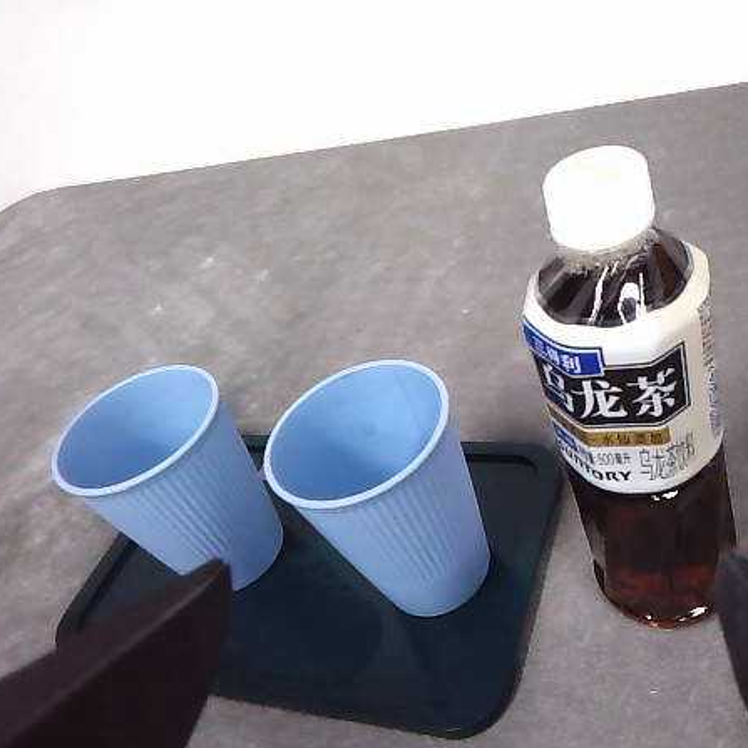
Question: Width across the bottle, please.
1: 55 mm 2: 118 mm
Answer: 1

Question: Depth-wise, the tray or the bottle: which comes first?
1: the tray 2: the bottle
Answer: 2

